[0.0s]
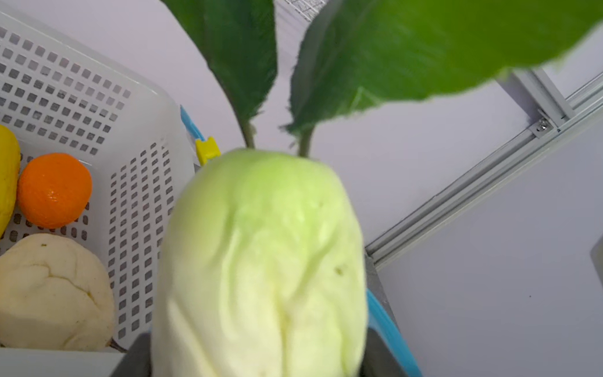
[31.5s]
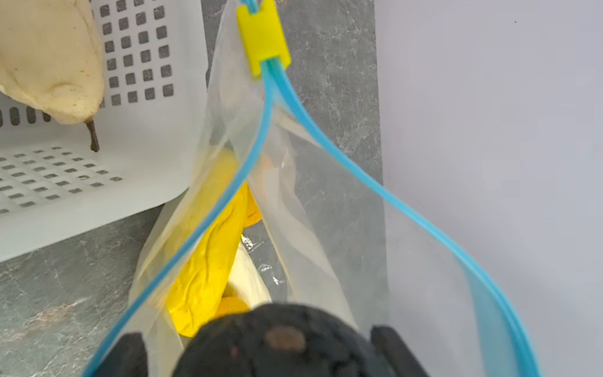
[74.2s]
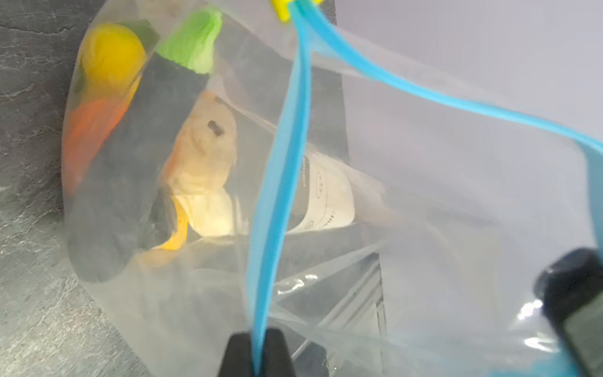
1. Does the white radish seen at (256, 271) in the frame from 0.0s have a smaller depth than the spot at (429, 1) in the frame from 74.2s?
Yes
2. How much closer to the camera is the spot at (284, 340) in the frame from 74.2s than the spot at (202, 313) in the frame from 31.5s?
0.202 m
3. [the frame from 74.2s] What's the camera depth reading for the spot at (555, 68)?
0.552 m
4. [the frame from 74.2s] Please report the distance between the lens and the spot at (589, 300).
0.099 m
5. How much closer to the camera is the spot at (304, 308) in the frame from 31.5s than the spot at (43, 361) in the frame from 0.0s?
0.106 m
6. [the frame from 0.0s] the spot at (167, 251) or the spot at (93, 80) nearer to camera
The spot at (167, 251)
